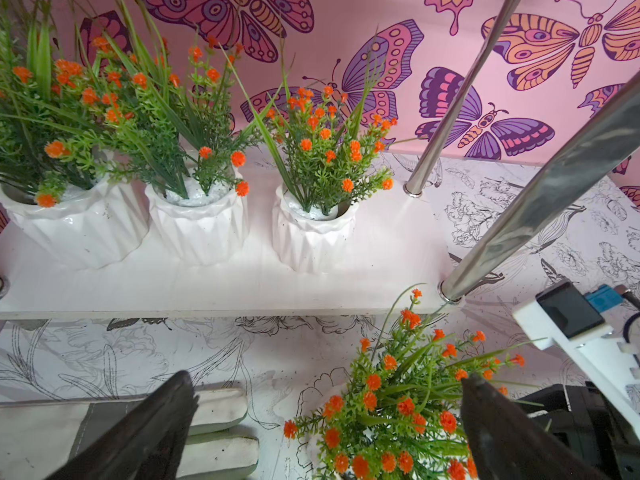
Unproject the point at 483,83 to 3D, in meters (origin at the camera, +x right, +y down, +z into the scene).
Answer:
(0.314, -0.282, 0.501)

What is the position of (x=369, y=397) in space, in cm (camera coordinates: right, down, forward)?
(2.8, 8.5, 15.7)

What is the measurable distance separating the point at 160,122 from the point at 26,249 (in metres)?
0.215

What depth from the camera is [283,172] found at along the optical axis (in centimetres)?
23.1

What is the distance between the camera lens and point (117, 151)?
20.0 centimetres

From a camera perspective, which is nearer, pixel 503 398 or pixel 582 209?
pixel 503 398

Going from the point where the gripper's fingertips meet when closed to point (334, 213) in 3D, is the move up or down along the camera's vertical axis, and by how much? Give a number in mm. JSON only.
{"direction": "up", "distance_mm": 73}

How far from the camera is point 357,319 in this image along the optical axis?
1.161ft

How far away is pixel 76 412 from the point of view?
0.259 m

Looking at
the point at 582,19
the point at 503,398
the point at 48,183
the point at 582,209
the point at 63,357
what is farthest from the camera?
the point at 582,209

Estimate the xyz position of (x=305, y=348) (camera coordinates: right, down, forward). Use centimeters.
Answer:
(-1.7, 12.0, 32.4)

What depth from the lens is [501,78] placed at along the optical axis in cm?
49.6

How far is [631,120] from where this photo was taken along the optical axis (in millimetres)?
151

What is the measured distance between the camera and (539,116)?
560 millimetres

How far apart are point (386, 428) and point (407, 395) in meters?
0.022

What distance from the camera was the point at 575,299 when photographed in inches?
7.18

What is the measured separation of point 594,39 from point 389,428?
2.263 ft

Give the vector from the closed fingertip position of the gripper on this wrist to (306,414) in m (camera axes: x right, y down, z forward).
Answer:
(-0.018, 0.123, 0.191)

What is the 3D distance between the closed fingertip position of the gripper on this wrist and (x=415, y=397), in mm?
86

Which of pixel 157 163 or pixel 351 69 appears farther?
pixel 351 69

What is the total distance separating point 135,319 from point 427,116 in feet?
1.917

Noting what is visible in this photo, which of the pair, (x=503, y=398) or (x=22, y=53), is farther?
(x=22, y=53)

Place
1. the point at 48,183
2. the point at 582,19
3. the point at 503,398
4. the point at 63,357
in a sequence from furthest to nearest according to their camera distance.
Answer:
the point at 582,19, the point at 63,357, the point at 48,183, the point at 503,398

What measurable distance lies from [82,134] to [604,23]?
0.747 metres

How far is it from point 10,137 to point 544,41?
709 mm

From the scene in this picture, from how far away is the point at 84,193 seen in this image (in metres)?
0.229

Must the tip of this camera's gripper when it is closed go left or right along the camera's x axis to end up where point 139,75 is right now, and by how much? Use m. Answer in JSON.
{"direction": "left", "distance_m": 0.110}
